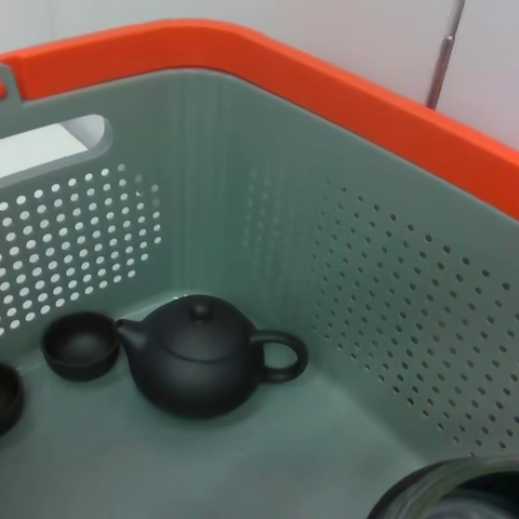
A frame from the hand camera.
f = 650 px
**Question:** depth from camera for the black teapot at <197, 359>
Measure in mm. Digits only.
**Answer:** 378

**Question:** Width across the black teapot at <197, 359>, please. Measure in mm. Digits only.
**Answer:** 88

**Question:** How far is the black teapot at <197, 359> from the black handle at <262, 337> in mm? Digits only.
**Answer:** 47

